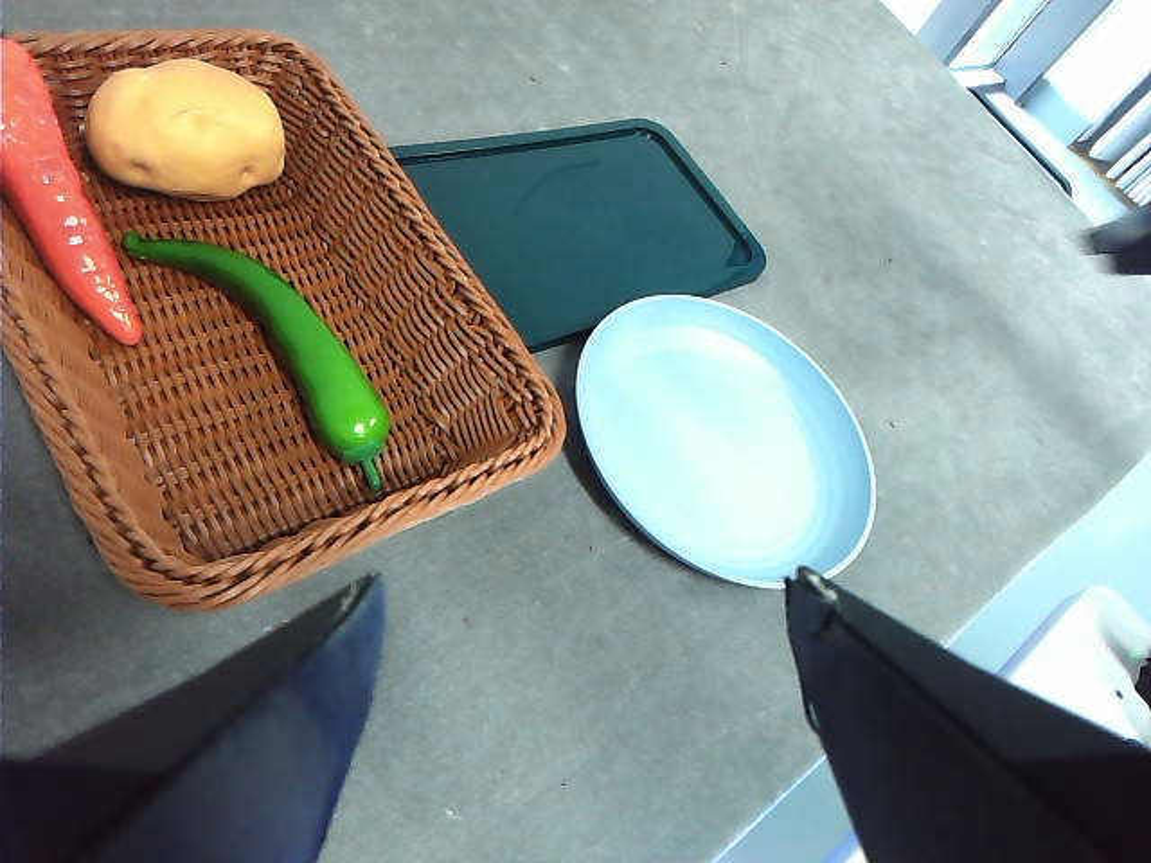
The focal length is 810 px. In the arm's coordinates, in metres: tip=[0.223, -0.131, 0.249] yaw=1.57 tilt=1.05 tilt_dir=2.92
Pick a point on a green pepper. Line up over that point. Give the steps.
Green pepper: at (272, 328)
Going straight down, the gripper lands at: (368, 861)
Gap right in the picture ≈ -0.084 m
Gap up in the picture ≈ 0.214 m
Picture right, in the arm's axes = (cos(yaw), sin(yaw)) = (cos(1.57), sin(1.57)) = (0.001, 1.000)
Picture up, in the arm's axes = (-sin(yaw), cos(yaw)) = (-1.000, 0.001)
Move = gap right × picture right + gap up × picture up = -0.084 × (0.001, 1.000) + 0.214 × (-1.000, 0.001) = (-0.214, -0.084) m
Goal = tip + move = (0.223, -0.131) + (-0.214, -0.084) = (0.009, -0.215) m
Distance to move = √((-0.214)² + (-0.084)²) = 0.230 m
Lined up before the move (within 0.02 m)? 0.230 ≥ 0.02, so no
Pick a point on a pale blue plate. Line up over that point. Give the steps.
Pale blue plate: at (723, 441)
Going straight down, the gripper lands at: (368, 861)
Gap right in the picture ≈ 0.178 m
Gap up in the picture ≈ 0.239 m
Picture right, in the arm's axes = (cos(yaw), sin(yaw)) = (cos(1.57), sin(1.57)) = (0.001, 1.000)
Picture up, in the arm's axes = (-sin(yaw), cos(yaw)) = (-1.000, 0.001)
Move = gap right × picture right + gap up × picture up = 0.178 × (0.001, 1.000) + 0.239 × (-1.000, 0.001) = (-0.239, 0.178) m
Goal = tip + move = (0.223, -0.131) + (-0.239, 0.178) = (-0.016, 0.047) m
Distance to move = √((-0.239)² + 0.178²) = 0.298 m
Lined up before the move (within 0.02 m)? 0.298 ≥ 0.02, so no
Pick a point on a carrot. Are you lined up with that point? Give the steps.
Carrot: at (58, 200)
Going straight down, the gripper lands at: (368, 861)
Gap right in the picture ≈ -0.178 m
Gap up in the picture ≈ 0.237 m
Picture right, in the arm's axes = (cos(yaw), sin(yaw)) = (cos(1.57), sin(1.57)) = (0.001, 1.000)
Picture up, in the arm's axes = (-sin(yaw), cos(yaw)) = (-1.000, 0.001)
Move = gap right × picture right + gap up × picture up = -0.178 × (0.001, 1.000) + 0.237 × (-1.000, 0.001) = (-0.237, -0.178) m
Goal = tip + move = (0.223, -0.131) + (-0.237, -0.178) = (-0.014, -0.309) m
Distance to move = √((-0.237)² + (-0.178)²) = 0.296 m
Lined up (within 0.02 m)? 0.296 ≥ 0.02, so no
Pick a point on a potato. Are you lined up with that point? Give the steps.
Potato: at (186, 126)
Going straight down, the gripper lands at: (368, 861)
Gap right in the picture ≈ -0.143 m
Gap up in the picture ≈ 0.298 m
Picture right, in the arm's axes = (cos(yaw), sin(yaw)) = (cos(1.57), sin(1.57)) = (0.001, 1.000)
Picture up, in the arm's axes = (-sin(yaw), cos(yaw)) = (-1.000, 0.001)
Move = gap right × picture right + gap up × picture up = -0.143 × (0.001, 1.000) + 0.298 × (-1.000, 0.001) = (-0.298, -0.143) m
Goal = tip + move = (0.223, -0.131) + (-0.298, -0.143) = (-0.075, -0.274) m
Distance to move = √((-0.298)² + (-0.143)²) = 0.331 m
Lined up (within 0.02 m)? 0.331 ≥ 0.02, so no
